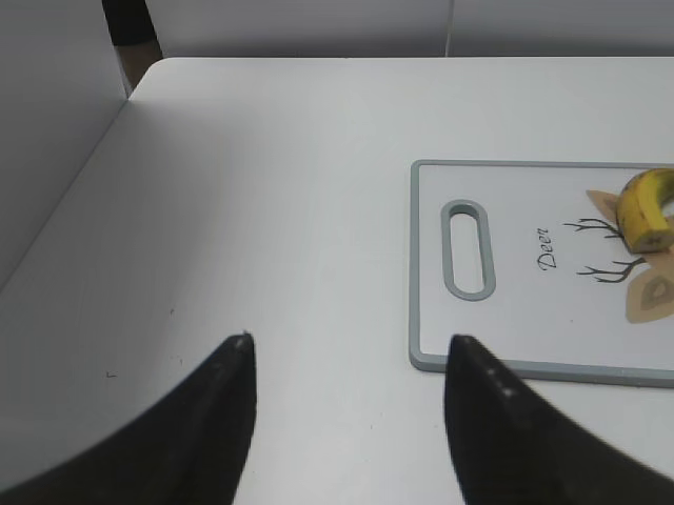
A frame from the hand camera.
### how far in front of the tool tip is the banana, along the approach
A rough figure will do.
29 cm

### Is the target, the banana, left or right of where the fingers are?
right

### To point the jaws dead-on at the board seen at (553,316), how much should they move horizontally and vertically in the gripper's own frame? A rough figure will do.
right by 16 cm, then down by 12 cm

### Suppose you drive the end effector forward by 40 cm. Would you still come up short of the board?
no

